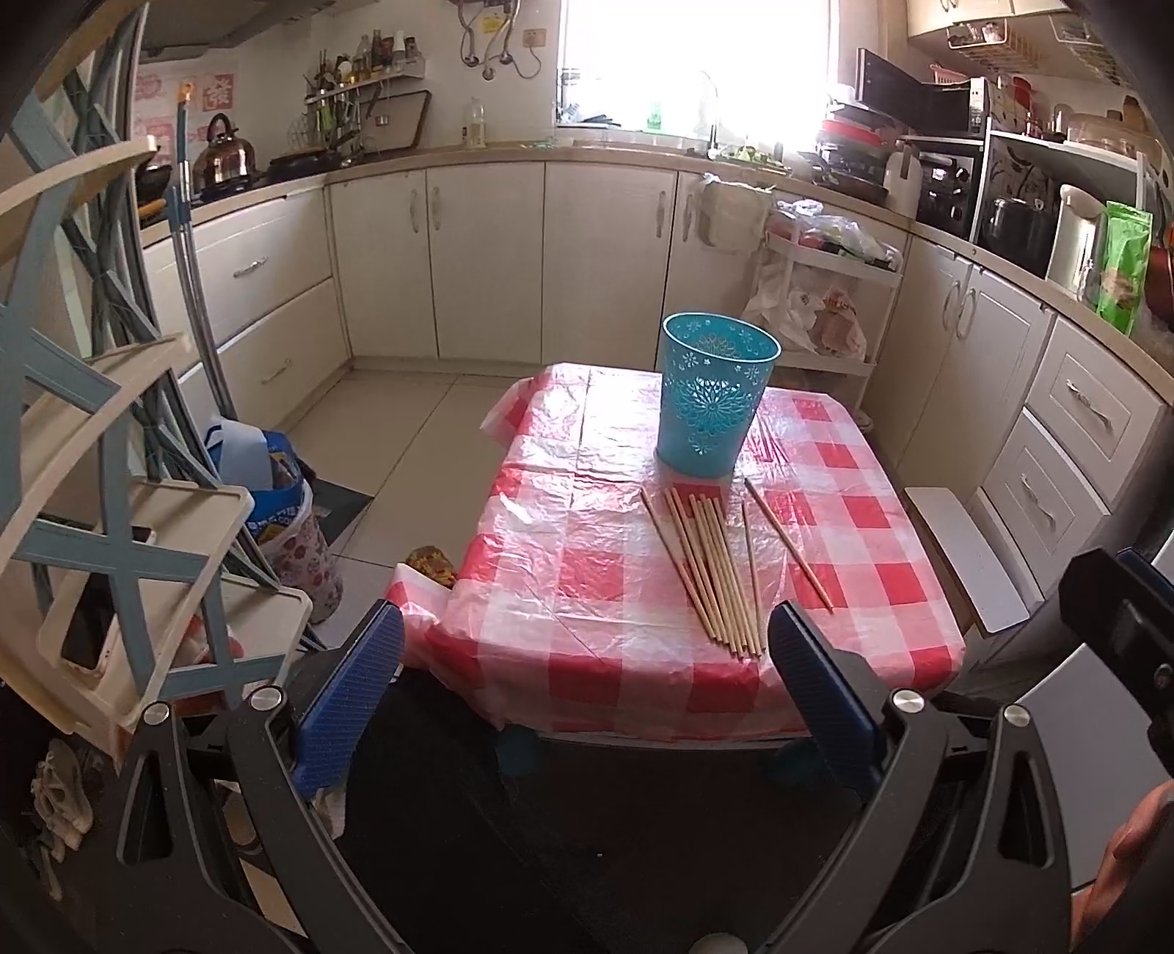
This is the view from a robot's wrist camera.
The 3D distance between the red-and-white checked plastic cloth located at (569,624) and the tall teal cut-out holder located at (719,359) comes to 277 millimeters.
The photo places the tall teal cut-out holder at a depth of 409 millimeters.
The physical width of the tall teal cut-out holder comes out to 108 millimeters.
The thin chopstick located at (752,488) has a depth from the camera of 503 millimeters.
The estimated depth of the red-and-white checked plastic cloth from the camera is 350 millimeters.
